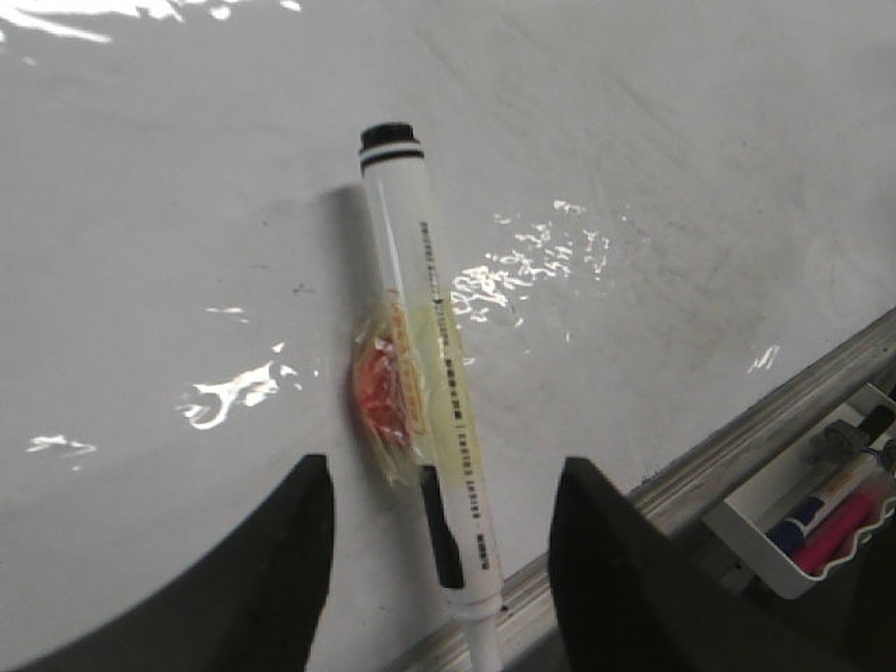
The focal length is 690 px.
the whiteboard located at (x=664, y=175) alignment move from the gripper axis ... 3.2 inches to the right, 1.1 inches up
measured depth of the whiteboard located at (x=664, y=175) ... 10.1 inches
